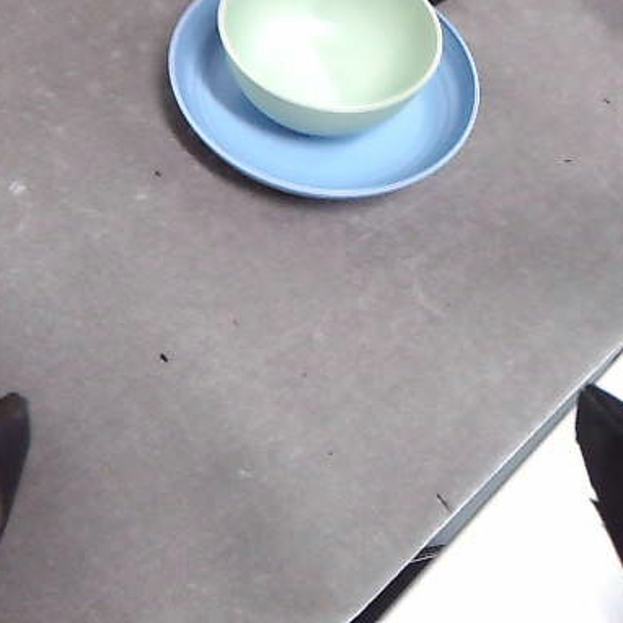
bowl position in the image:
(325,28)
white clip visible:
no
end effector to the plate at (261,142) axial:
356 mm
